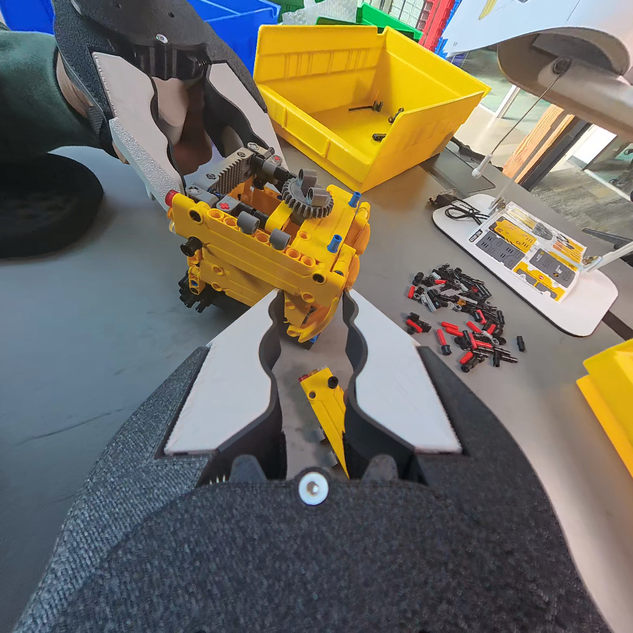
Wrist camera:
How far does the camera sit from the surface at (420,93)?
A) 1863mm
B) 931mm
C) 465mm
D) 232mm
C
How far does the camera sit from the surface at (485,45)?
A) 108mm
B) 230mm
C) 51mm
B
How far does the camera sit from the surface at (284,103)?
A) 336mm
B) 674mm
A
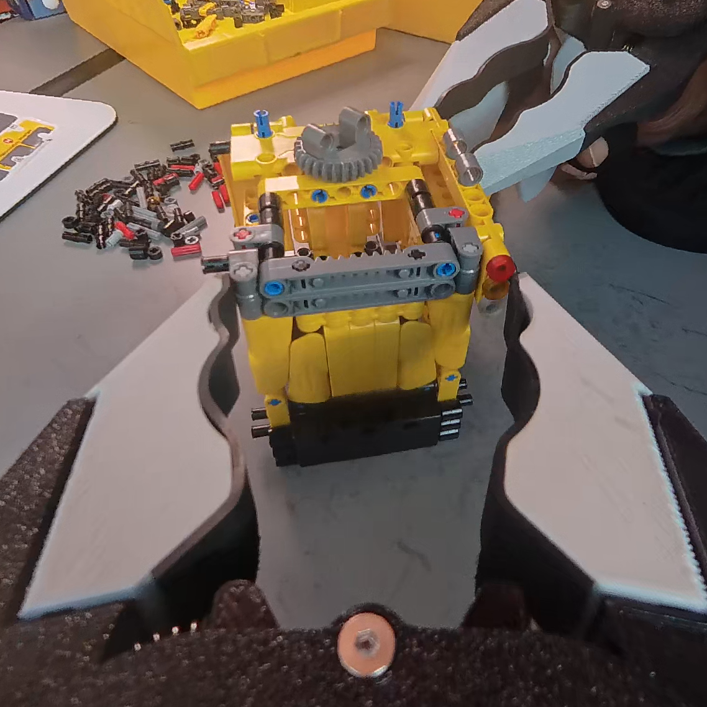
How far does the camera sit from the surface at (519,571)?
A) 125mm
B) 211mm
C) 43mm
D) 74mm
D
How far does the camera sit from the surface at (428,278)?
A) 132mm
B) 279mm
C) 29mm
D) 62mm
A
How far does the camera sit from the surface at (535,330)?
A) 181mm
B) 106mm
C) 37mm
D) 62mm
B
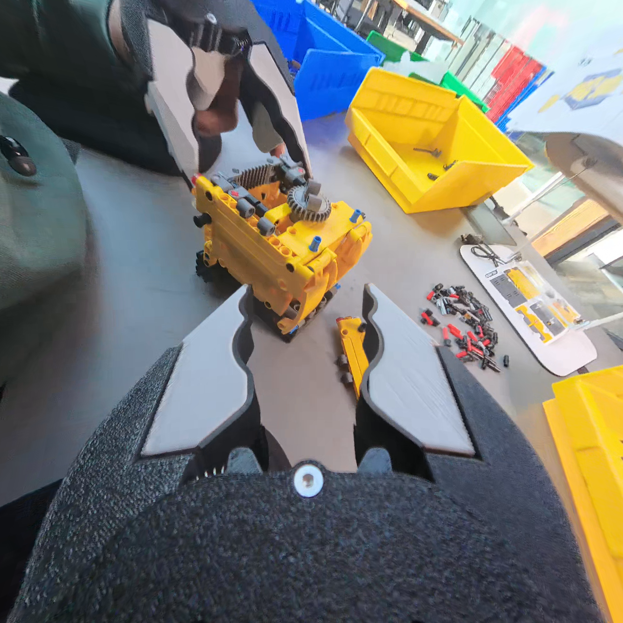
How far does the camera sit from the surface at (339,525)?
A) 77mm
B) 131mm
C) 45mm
C
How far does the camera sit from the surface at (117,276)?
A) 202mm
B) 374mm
A
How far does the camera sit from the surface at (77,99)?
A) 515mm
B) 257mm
B
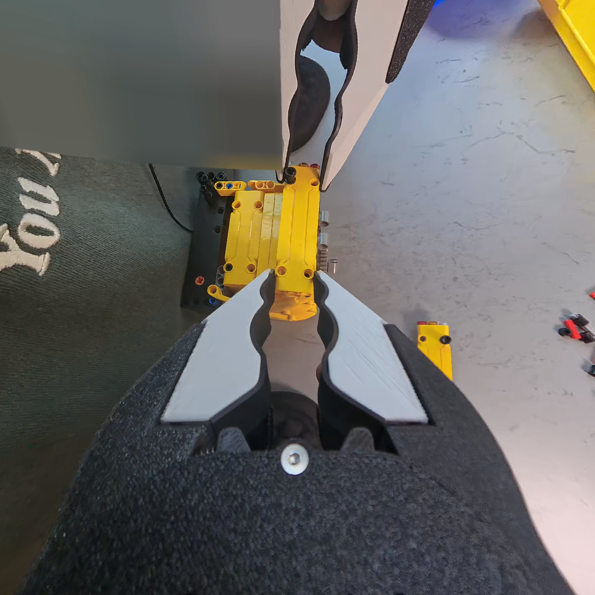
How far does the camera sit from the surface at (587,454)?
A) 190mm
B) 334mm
A
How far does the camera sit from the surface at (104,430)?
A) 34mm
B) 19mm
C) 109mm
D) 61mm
D
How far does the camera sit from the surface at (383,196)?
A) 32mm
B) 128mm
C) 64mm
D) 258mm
D
